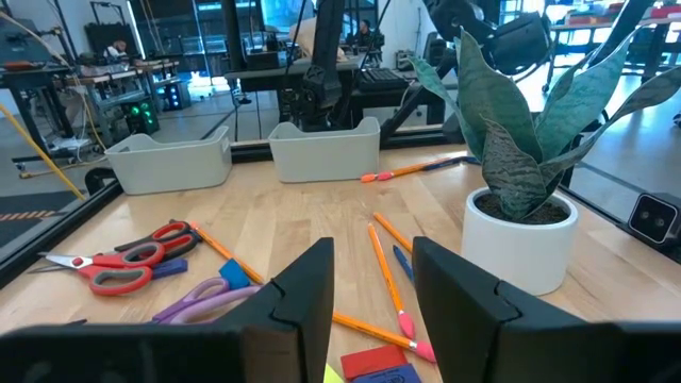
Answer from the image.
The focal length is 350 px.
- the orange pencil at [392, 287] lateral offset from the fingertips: right 4 cm
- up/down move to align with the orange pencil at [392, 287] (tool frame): down 14 cm
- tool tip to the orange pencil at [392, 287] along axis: 19 cm
